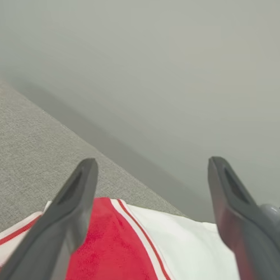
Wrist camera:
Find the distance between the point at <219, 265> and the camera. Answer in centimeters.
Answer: It's about 21.5 cm away.
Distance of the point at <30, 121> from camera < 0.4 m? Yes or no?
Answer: yes
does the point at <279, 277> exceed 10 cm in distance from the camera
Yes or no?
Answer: no
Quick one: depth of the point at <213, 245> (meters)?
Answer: 0.229 m from the camera.
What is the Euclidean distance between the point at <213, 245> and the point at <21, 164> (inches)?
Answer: Just about 7.3 in.
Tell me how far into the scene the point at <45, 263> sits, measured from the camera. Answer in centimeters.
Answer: 6.7 cm, roughly.
